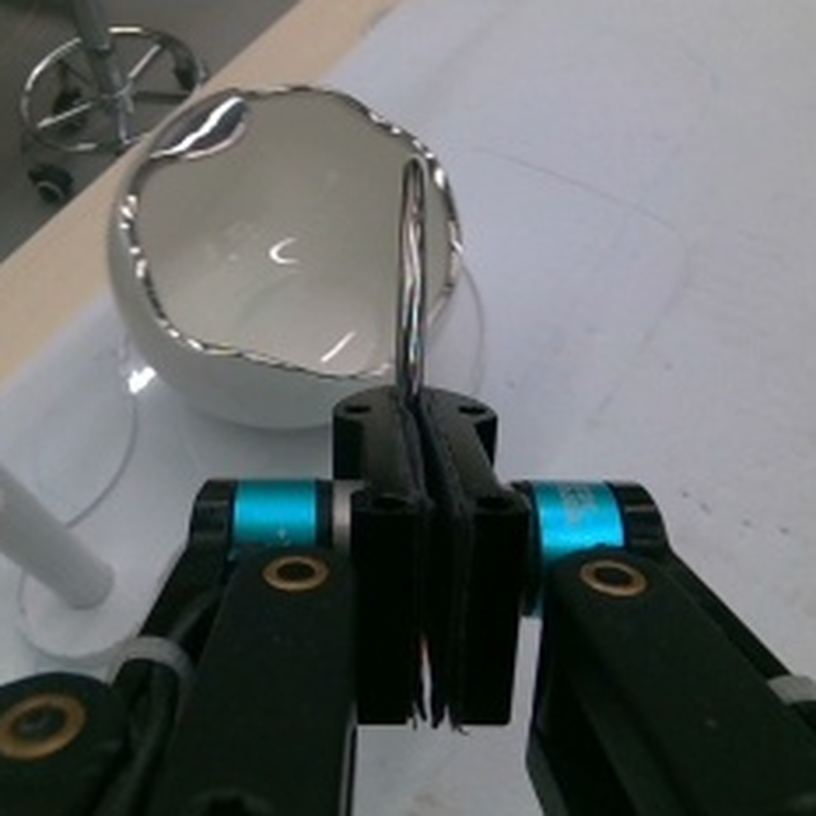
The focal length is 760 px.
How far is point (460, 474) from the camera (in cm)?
8.9
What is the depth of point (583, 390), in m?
0.340
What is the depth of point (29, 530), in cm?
23.9
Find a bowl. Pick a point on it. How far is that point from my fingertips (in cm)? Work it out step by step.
Where the fingertips would meet: pixel (397, 467), depth ≈ 11.4 cm
Bowl: pixel (257, 201), depth ≈ 32.4 cm
Ahead = object depth − fingertip depth = 32.4 − 11.4 = 21.0 cm
Right of the fingertips ≈ -4.2 cm
Down from the fingertips ≈ -9.9 cm
Straight-line distance = √(ahead² + right² + down²) = √(21.0² + (-4.2)² + (-9.9)²) = 23.6 cm
